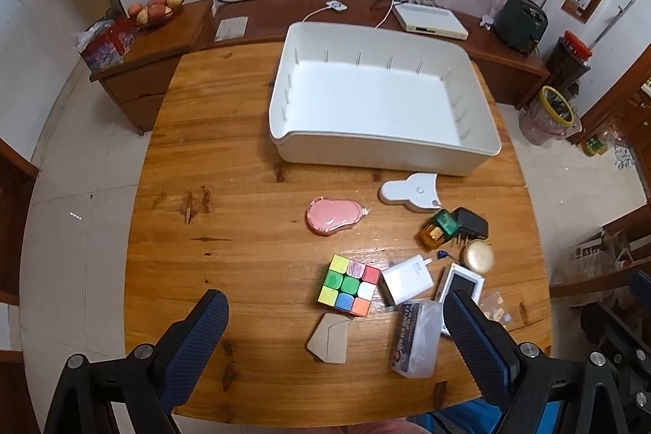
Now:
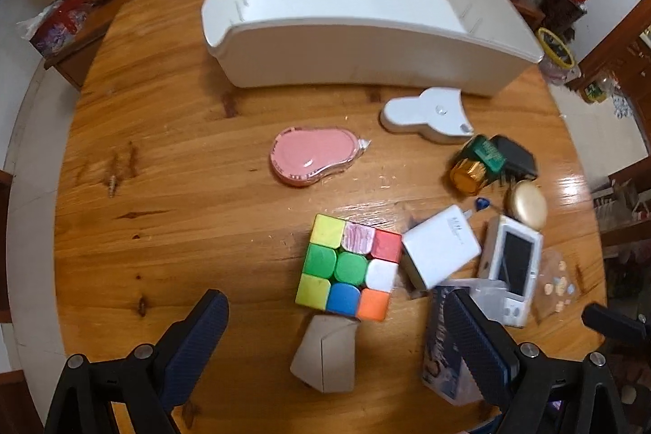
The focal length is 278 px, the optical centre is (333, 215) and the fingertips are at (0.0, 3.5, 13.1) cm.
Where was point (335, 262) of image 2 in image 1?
[341, 281]
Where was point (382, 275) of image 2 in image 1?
[367, 291]
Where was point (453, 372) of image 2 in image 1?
[407, 355]
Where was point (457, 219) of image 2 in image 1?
[419, 264]
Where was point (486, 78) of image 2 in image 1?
[457, 167]
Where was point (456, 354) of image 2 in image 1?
[408, 344]
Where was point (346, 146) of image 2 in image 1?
[354, 212]
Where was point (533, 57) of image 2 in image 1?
[492, 153]
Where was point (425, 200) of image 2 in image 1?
[402, 250]
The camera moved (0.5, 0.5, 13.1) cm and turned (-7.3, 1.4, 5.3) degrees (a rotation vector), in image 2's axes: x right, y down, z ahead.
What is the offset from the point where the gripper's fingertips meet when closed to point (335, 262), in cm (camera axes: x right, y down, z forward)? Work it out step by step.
Same point in image 1: (341, 281)
Lens distortion: too large to triangulate
Estimated depth ≈ 15.5 cm
Right of the camera = (x − centre x) × depth / focal length = (335 − 333) × 15.5 / 278 = 0.1 cm
Down from the camera = (y − centre y) × depth / focal length = (262 − 215) × 15.5 / 278 = 2.6 cm
From the fingertips = (right, down, depth) − fingertips = (0.1, 2.6, 15.5) − (0.0, 3.5, 13.1) = (0.1, -0.9, 2.4) cm
Is that point where the fingertips would close? no
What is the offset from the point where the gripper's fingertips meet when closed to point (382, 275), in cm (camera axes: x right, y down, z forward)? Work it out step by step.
Same point in image 1: (367, 291)
Lens distortion: too large to triangulate
Estimated depth ≈ 15.6 cm
Right of the camera ≈ 2.9 cm
Down from the camera ≈ 3.5 cm
From the fingertips = (right, down, depth) − fingertips = (2.9, 3.5, 15.6) − (0.0, 3.5, 13.1) = (2.9, 0.0, 2.5) cm
Is that point where the fingertips would close? no
